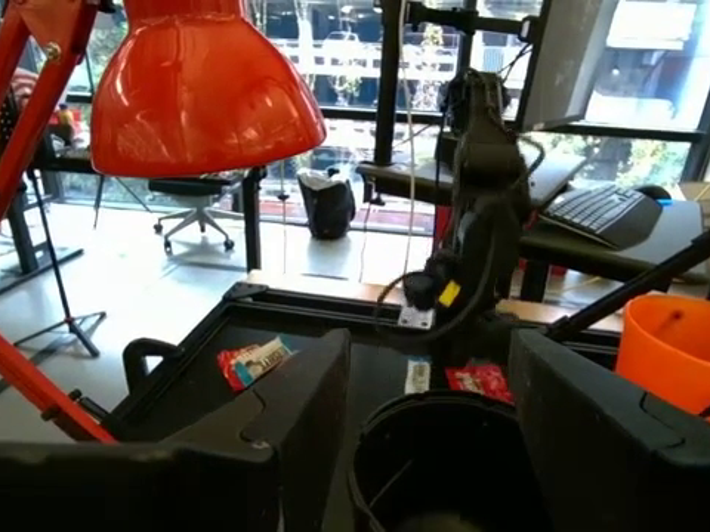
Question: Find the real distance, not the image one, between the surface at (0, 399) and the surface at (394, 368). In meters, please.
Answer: Approximately 1.804 m.

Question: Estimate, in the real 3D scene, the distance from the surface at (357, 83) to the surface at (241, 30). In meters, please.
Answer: Approximately 3.227 m.

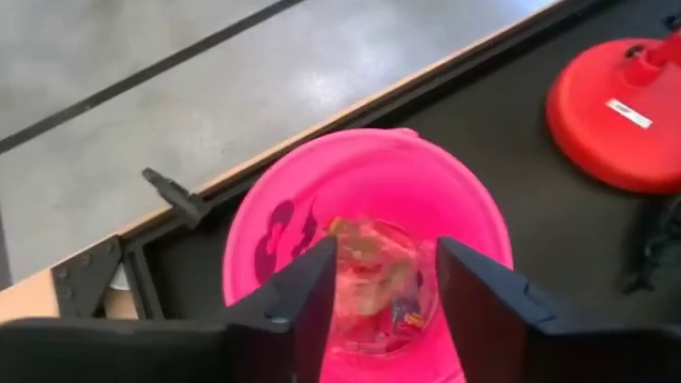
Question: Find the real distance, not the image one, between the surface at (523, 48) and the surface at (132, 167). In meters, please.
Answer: Approximately 1.358 m.

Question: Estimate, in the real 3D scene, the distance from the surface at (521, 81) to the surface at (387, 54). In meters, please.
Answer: Approximately 1.153 m.

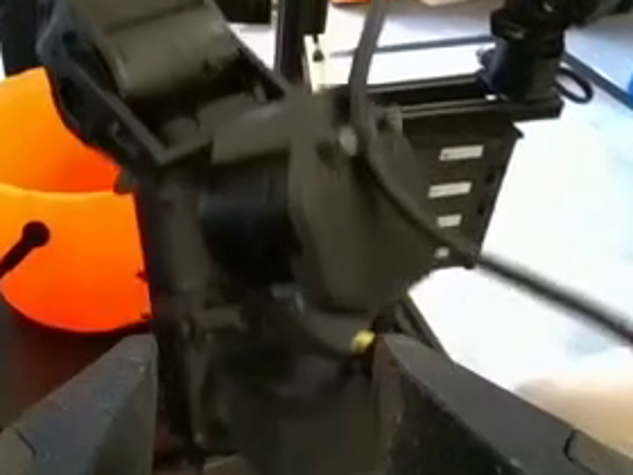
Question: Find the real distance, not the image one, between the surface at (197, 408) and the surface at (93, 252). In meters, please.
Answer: Approximately 0.156 m.

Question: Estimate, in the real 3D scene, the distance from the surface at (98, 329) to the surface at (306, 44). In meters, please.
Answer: Approximately 0.314 m.

